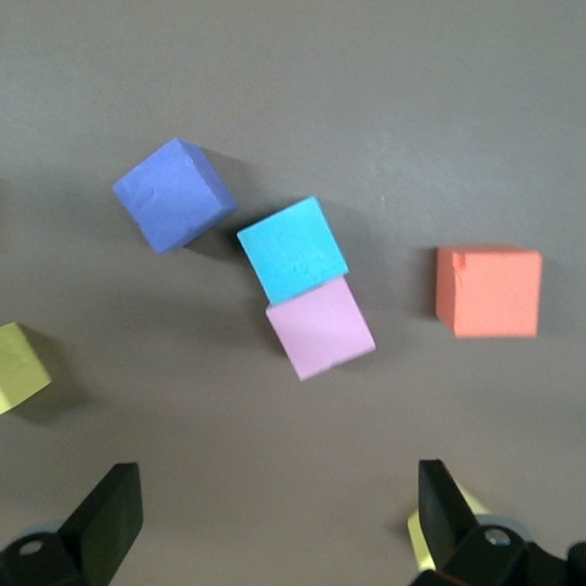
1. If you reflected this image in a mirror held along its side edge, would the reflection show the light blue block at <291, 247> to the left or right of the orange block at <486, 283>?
right
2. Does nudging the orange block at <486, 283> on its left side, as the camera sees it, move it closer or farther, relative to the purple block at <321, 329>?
farther
